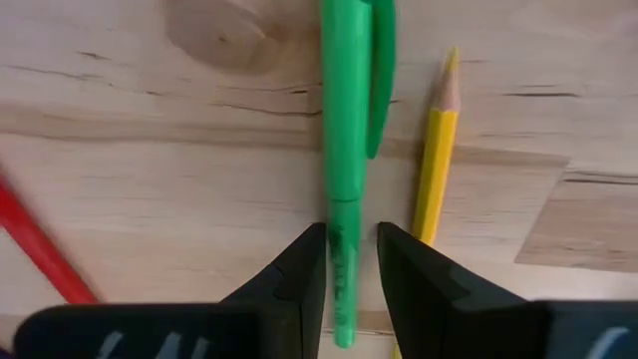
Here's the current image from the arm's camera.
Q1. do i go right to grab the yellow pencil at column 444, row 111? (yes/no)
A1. yes

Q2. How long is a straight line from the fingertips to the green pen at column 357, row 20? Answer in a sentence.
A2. From the end effector fingertips to the green pen at column 357, row 20 it is 6.6 centimetres.

